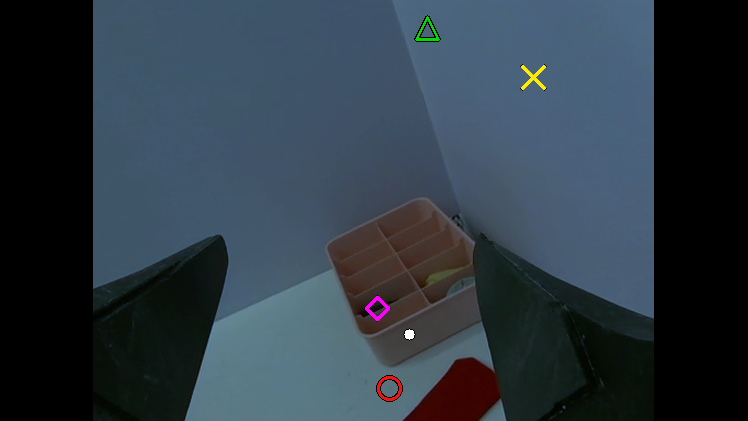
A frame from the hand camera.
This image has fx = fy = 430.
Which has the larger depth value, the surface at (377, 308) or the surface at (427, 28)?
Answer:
The surface at (377, 308)
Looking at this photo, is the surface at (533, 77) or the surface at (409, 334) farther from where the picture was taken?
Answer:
The surface at (409, 334)
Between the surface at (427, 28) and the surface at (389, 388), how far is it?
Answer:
53.4cm
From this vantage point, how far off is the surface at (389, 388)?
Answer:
63.4cm
